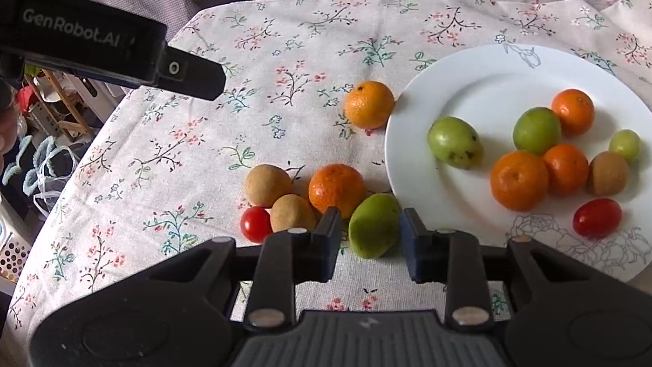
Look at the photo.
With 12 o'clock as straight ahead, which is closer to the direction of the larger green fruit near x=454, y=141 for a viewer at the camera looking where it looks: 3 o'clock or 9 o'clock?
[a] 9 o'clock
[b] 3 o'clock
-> b
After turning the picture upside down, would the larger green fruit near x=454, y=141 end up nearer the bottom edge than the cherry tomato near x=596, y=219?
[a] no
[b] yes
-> b
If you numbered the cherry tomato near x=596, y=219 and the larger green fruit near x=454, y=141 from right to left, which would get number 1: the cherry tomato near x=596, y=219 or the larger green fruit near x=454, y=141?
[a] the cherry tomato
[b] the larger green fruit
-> a
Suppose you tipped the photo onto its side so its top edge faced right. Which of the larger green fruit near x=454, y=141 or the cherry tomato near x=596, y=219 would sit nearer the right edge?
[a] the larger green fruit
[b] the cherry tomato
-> a
